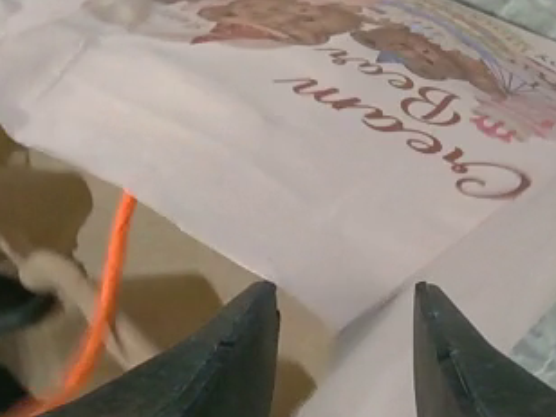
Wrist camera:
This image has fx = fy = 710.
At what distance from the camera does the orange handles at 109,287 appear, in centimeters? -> 19.8cm or so.
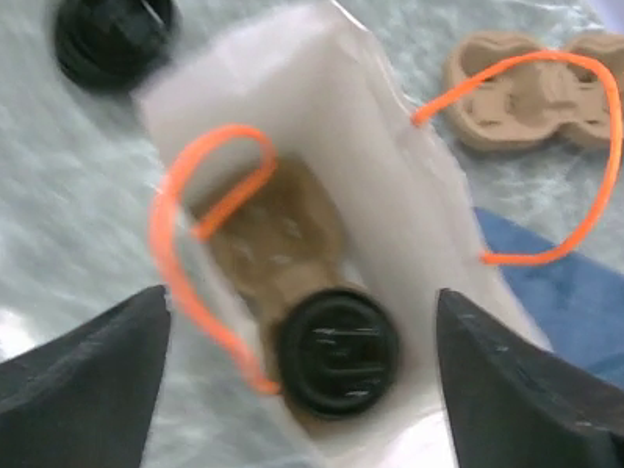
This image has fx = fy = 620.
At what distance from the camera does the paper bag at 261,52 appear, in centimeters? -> 30.8cm or so.
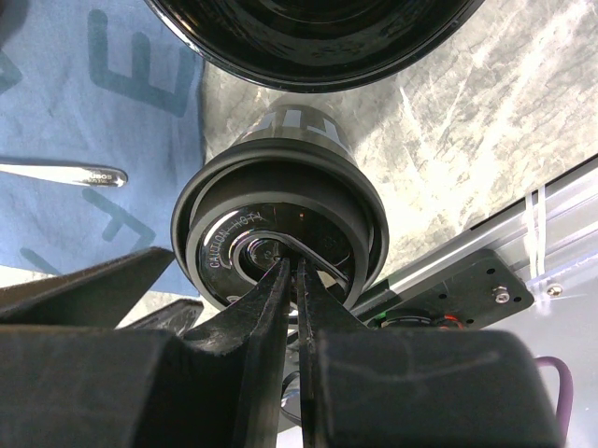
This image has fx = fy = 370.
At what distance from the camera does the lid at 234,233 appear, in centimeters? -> 13.6cm or so.
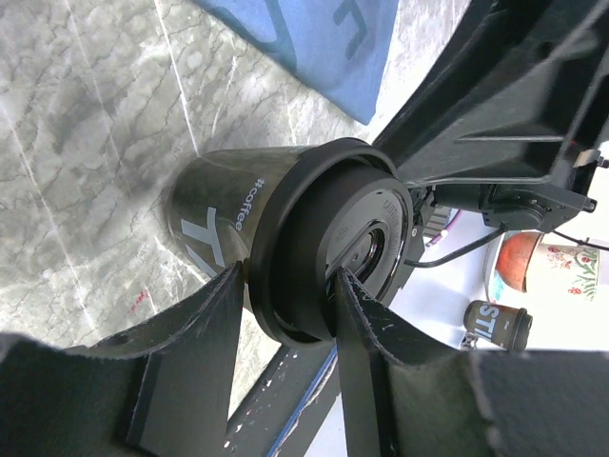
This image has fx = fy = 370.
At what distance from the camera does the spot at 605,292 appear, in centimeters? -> 66.2cm or so.
